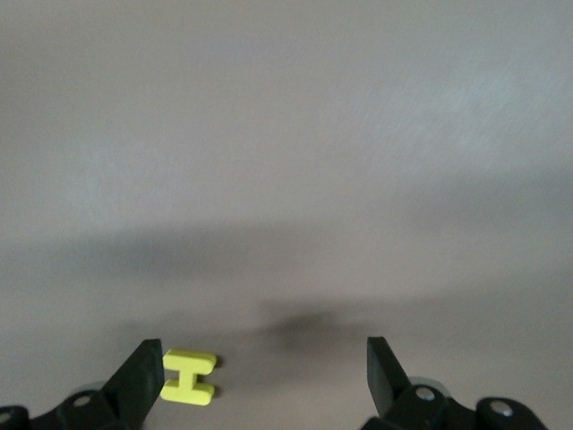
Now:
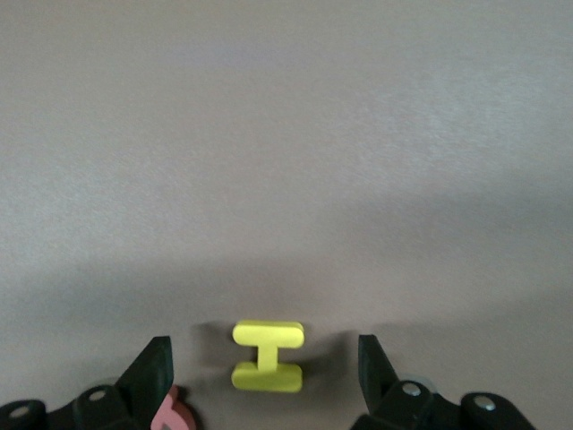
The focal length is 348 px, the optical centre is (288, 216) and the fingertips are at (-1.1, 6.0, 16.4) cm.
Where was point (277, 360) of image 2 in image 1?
[192, 382]
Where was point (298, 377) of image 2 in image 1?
[207, 395]
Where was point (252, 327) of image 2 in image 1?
[177, 357]
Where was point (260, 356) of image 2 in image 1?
[181, 377]
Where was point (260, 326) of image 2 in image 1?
[183, 357]
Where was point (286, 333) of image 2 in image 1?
[200, 363]
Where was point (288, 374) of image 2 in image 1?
[200, 392]
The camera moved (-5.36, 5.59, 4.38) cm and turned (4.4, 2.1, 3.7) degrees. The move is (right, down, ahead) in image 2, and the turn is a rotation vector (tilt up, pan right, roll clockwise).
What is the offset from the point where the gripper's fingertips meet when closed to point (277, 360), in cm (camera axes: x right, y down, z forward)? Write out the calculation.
Same point in image 1: (192, 382)
Lens distortion: small
Without the rotation = (192, 382) rotated by (-4.4, -2.1, -3.7) degrees = (186, 425)
Disparity in x = 186 - 277 = -91 px
Pixels from centre = 186 - 288 = -102 px
Depth = (focal length × move right - pixels from centre × move ahead) / disparity = (348 × (-5.36) - (-102) × 4.38) / (-91) = (-1865.28 - (-446.76)) / (-91) = -1418.52 / (-91) = 15.6 cm
Right of the camera = (x - centre x) × depth / focal length = (277 - 288) × 15.6 / 348 = -0.5 cm
Down from the camera = (y - centre y) × depth / focal length = (360 - 216) × 15.6 / 348 = 6.5 cm
Offset = (right, down, depth) - fingertips = (-0.5, 6.5, 15.6) - (-1.1, 6.0, 16.4) = (0.6, 0.5, -0.8) cm
If I closed now, would that point be between the fingertips? yes
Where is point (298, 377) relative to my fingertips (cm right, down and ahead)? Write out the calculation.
Same point in image 1: (207, 395)
Lens distortion: small
Without the rotation = (207, 395) rotated by (-4.4, -2.1, -3.7) degrees = (203, 438)
Disparity in x = 203 - 298 = -95 px
Pixels from centre = 203 - 288 = -85 px
Depth = (focal length × move right - pixels from centre × move ahead) / disparity = (348 × (-5.36) - (-85) × 4.38) / (-95) = (-1865.28 - (-372.3)) / (-95) = -1492.98 / (-95) = 15.7 cm
Right of the camera = (x - centre x) × depth / focal length = (298 - 288) × 15.7 / 348 = 0.5 cm
Down from the camera = (y - centre y) × depth / focal length = (377 - 216) × 15.7 / 348 = 7.3 cm
Offset = (right, down, depth) - fingertips = (0.5, 7.3, 15.7) - (-1.1, 6.0, 16.4) = (1.6, 1.3, -0.7) cm
If I closed now, would that point be between the fingertips? maybe
